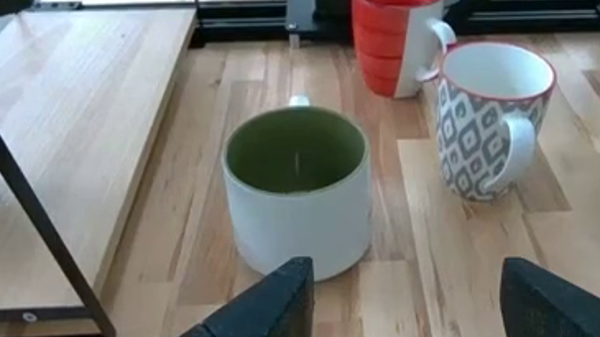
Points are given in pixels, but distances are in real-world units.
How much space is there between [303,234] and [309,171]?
0.267 feet

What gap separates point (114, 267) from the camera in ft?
1.313

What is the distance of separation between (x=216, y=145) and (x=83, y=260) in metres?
0.184

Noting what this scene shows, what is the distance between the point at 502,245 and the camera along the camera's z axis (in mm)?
384

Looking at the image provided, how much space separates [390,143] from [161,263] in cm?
22.3

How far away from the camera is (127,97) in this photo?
1.614ft

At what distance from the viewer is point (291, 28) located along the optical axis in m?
0.628

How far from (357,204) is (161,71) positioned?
0.271m

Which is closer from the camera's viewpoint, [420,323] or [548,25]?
[420,323]

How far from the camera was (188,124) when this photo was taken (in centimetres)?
53.4

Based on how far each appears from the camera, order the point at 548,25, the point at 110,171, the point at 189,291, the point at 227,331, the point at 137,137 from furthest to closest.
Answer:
the point at 548,25, the point at 137,137, the point at 110,171, the point at 189,291, the point at 227,331

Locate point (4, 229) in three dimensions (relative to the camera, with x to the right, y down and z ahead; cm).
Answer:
(-19.3, 4.1, 37.4)

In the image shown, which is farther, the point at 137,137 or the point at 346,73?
the point at 346,73

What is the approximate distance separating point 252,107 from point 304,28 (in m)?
0.137

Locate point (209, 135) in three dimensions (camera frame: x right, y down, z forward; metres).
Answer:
(-0.083, -0.030, 0.515)

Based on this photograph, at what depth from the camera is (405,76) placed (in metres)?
0.515

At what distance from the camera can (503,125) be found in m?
0.353

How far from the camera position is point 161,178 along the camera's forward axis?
0.473 metres

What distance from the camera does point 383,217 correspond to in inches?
16.43

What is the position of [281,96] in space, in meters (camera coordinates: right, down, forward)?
(-0.017, -0.074, 0.560)

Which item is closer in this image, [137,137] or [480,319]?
[480,319]

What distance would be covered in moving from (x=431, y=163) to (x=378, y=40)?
127 millimetres

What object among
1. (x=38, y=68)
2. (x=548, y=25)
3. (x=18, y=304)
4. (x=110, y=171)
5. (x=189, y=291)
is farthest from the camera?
(x=548, y=25)
